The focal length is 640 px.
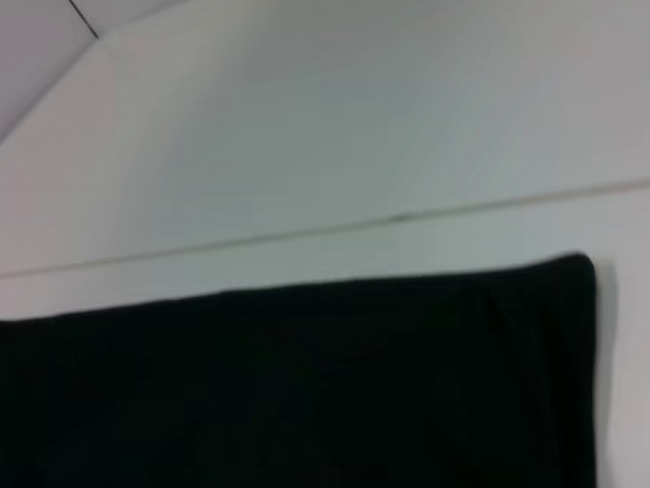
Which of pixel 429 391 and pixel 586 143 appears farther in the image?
pixel 586 143

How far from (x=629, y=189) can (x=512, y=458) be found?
0.166 meters

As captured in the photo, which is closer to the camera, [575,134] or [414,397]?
[414,397]

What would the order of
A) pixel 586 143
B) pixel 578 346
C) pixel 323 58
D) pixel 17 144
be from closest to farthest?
pixel 578 346
pixel 586 143
pixel 323 58
pixel 17 144

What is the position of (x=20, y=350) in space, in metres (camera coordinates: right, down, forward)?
(-0.239, 0.084, 0.509)

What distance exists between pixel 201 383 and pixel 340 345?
93 millimetres

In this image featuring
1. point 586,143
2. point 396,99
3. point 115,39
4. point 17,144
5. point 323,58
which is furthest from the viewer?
point 115,39

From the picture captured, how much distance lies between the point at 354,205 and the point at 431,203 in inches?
2.31

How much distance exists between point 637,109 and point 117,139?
55.5 centimetres

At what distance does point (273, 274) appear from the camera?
434 millimetres

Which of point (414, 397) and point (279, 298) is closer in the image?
point (414, 397)

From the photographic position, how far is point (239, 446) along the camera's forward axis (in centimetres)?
34.0

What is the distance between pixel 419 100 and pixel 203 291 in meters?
0.224

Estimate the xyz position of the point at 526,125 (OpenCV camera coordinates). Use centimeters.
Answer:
(13.2, -7.8, 42.4)

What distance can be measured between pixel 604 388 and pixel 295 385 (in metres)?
0.156

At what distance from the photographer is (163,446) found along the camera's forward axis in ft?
1.195

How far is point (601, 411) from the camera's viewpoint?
0.887 feet

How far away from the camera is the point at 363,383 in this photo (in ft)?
1.080

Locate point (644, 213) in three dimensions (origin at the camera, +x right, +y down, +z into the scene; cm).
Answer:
(16.3, -1.5, 33.2)

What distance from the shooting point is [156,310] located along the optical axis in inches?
18.29

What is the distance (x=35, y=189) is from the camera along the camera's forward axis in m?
0.748

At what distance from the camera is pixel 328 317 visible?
377 mm

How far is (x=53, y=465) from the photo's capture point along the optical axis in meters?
0.395
